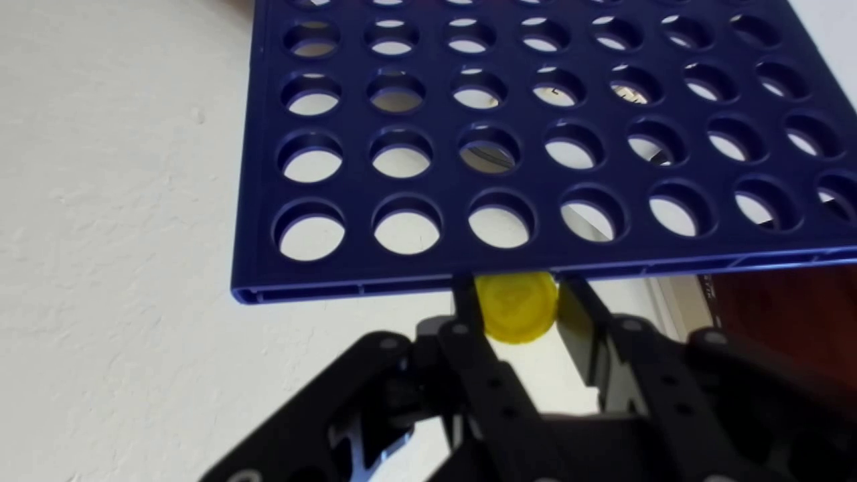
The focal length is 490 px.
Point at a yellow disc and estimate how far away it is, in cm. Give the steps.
Pixel: (516, 308)
Edges: (515, 273), (520, 344)
Size in the image = √((520 − 515)² + (344 − 273)²) = 71 px
True size ≈ 2.4 cm
Depth = focal length × true size / size in the image = 490 × 2.4 / 71 = 16.6 cm
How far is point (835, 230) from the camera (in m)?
0.179
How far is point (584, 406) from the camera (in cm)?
59.2
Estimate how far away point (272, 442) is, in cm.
8.8
